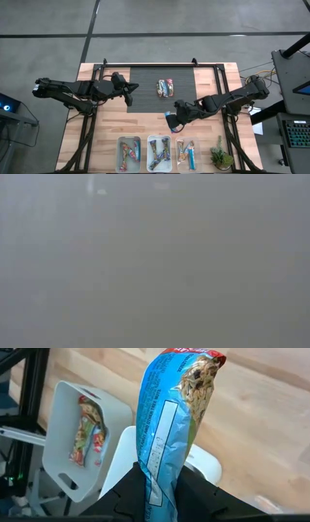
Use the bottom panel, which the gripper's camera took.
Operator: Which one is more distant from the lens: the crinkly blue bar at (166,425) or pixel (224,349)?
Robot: pixel (224,349)
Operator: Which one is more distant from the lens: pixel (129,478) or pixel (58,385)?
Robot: pixel (58,385)
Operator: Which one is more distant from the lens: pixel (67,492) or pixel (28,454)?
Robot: pixel (28,454)
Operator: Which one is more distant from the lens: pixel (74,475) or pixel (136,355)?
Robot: pixel (74,475)
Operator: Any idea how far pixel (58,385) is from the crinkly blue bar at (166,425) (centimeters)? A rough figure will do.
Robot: 34
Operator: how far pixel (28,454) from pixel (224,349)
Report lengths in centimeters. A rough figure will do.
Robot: 61
